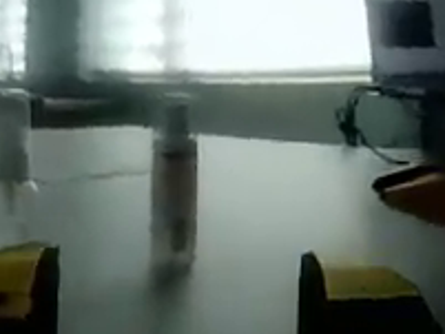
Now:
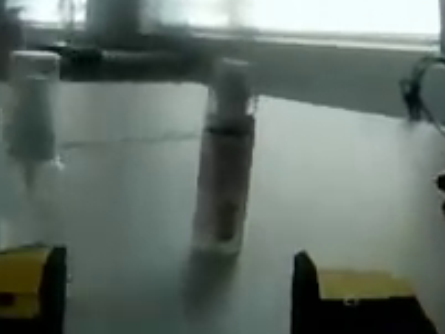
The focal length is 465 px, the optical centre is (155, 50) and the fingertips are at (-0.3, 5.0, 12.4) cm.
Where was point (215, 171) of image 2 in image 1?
[167, 191]
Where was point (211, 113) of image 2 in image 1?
[158, 141]
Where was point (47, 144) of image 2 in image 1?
[24, 166]
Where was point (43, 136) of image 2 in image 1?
[20, 158]
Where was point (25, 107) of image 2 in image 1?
[2, 132]
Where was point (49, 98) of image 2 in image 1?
[23, 125]
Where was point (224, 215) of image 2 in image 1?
[177, 230]
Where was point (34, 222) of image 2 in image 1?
[14, 238]
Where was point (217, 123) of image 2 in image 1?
[165, 148]
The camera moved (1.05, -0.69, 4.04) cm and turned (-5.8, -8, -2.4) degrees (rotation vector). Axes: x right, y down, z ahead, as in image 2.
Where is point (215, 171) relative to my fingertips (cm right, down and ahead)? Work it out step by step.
Same point in image 1: (167, 191)
Lens distortion: small
Without the rotation = (167, 191) rotated by (5.8, 8, 2.4) degrees = (227, 144)
Shift in y = 144 - 171 = -27 px
Pixels from centre = 144 - 50 = 94 px
Depth = (focal length * move down - pixels from centre * move ahead) / shift = (465 * (-0.69) - 94 * 4.04) / (-27) = (-320.85 - 379.76) / (-27) = -700.61 / (-27) = 25.9 cm
Right of the camera ~ 3.5 cm
Down from the camera ~ 7.0 cm
From the fingertips = (right, down, depth) - fingertips = (3.5, 7.0, 25.9) - (-0.3, 5.0, 12.4) = (3.8, 2.0, 13.5) cm
Between the fingers? no
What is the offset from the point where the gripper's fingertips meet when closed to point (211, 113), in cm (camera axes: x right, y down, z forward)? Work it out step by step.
Same point in image 1: (158, 141)
Lens distortion: small
Without the rotation = (158, 141) rotated by (5.8, 8, 2.4) degrees = (220, 95)
Shift in y = 95 - 113 = -18 px
Pixels from centre = 95 - 50 = 45 px
Depth = (focal length * move down - pixels from centre * move ahead) / shift = (465 * (-0.69) - 45 * 4.04) / (-18) = (-320.85 - 181.8) / (-18) = -502.65 / (-18) = 27.9 cm
Right of the camera = (x - centre x) * depth / focal length = (211 - 155) * 27.9 / 465 = 3.4 cm
Down from the camera = (y - centre y) * depth / focal length = (113 - 50) * 27.9 / 465 = 3.8 cm
From the fingertips = (right, down, depth) - fingertips = (3.4, 3.8, 27.9) - (-0.3, 5.0, 12.4) = (3.7, -1.2, 15.5) cm
Between the fingers? no
